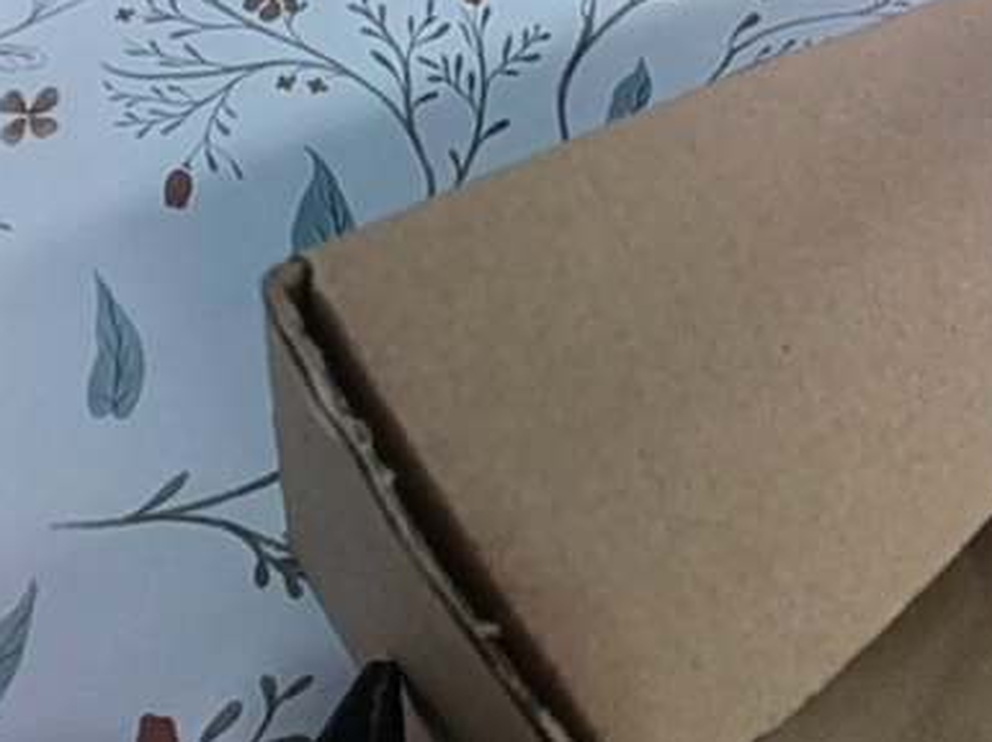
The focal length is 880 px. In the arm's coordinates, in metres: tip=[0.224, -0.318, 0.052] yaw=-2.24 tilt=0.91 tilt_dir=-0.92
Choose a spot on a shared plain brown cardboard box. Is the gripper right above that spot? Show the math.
Shared plain brown cardboard box: at (740, 354)
Going straight down, the gripper lands at: (434, 680)
Gap right in the picture ≈ 0.004 m
Gap up in the picture ≈ 0.030 m
Picture right, in the arm's axes = (cos(yaw), sin(yaw)) = (cos(-2.24), sin(-2.24)) = (-0.620, -0.784)
Picture up, in the arm's axes = (-sin(yaw), cos(yaw)) = (0.784, -0.620)
Move = gap right × picture right + gap up × picture up = 0.004 × (-0.620, -0.784) + 0.030 × (0.784, -0.620) = (0.021, -0.022) m
New position = tip + move = (0.224, -0.318) + (0.021, -0.022) = (0.245, -0.340) m
Distance to move = √(0.021² + (-0.022)²) = 0.030 m
Lined up (within 0.02 m)? 0.030 ≥ 0.02, so no
